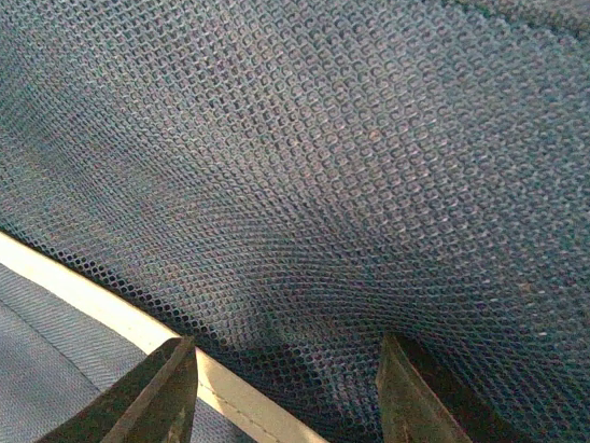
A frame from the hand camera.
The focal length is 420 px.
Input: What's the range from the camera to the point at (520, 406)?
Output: About 0.086 meters.
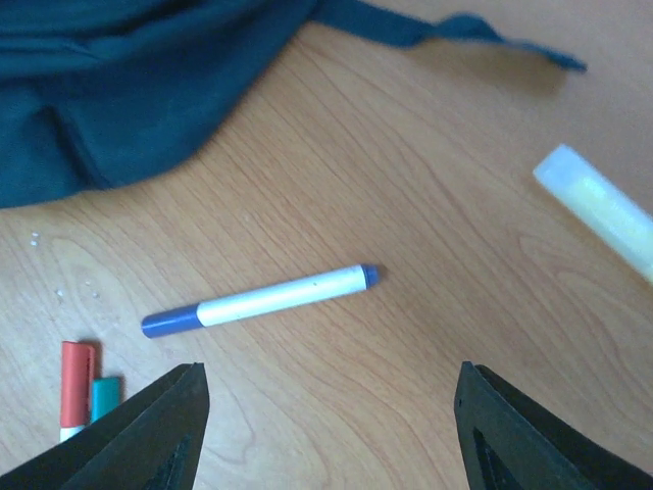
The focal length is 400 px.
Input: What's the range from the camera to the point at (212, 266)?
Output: About 0.216 meters.
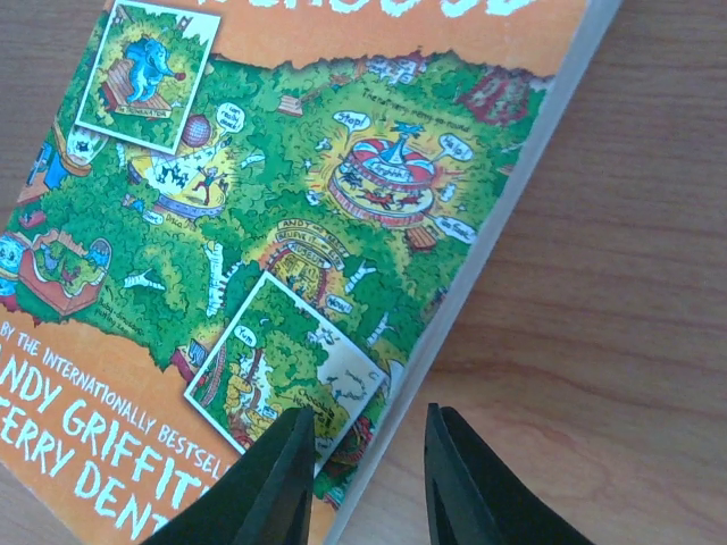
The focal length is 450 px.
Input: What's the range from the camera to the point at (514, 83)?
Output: About 0.082 meters.
